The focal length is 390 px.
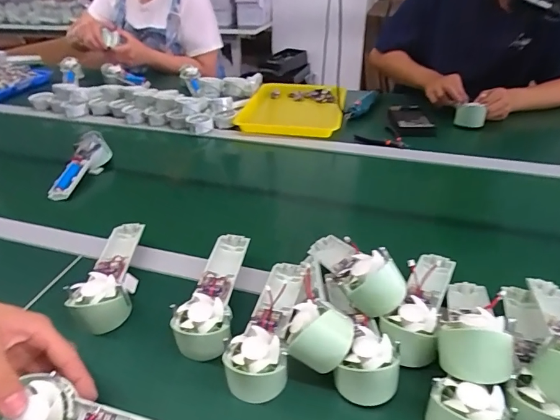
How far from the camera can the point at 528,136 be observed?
0.958 metres

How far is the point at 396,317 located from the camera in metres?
0.409

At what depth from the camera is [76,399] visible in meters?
0.350

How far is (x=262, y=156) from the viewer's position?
930 millimetres

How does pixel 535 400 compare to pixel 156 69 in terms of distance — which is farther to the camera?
pixel 156 69

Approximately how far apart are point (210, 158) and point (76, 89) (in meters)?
0.465

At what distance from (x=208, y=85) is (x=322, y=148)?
44.2cm

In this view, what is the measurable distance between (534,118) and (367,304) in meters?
0.830

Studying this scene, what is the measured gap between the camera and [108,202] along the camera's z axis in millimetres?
830

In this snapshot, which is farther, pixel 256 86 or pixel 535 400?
pixel 256 86

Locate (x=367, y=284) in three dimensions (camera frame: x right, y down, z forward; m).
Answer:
(0.092, 0.078, 0.409)

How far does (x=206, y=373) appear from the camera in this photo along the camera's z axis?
0.654 metres

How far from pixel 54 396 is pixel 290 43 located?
2501mm

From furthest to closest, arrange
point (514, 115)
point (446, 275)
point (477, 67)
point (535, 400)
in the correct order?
point (477, 67) → point (514, 115) → point (446, 275) → point (535, 400)

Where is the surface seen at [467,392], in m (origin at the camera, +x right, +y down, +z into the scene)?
(0.164, 0.160, 0.343)

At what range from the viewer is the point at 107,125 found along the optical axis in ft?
3.368

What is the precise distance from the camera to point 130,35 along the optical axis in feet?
4.518

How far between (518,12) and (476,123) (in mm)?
246

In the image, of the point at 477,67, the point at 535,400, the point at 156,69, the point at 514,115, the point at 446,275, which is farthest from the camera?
the point at 156,69

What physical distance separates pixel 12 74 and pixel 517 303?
1.585 m

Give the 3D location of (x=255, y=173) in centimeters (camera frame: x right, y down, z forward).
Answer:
(-6.2, -9.3, 98.6)

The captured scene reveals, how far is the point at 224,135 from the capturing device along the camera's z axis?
93.7 cm

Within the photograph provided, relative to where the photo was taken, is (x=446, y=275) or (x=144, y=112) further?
(x=144, y=112)
